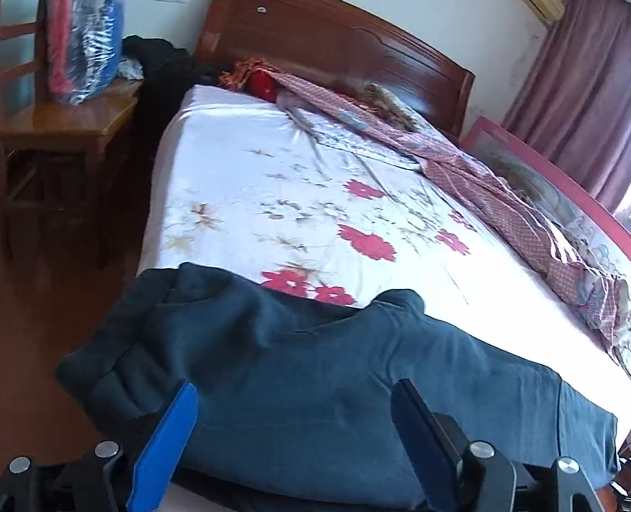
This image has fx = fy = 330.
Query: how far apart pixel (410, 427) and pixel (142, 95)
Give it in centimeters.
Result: I get 144.9 cm.
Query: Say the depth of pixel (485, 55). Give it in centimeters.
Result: Around 188.7 cm.
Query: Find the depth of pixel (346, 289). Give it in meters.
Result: It's 0.401 m away.
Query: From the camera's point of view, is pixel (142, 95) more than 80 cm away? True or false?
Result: true
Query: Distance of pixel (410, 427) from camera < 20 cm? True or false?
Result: true
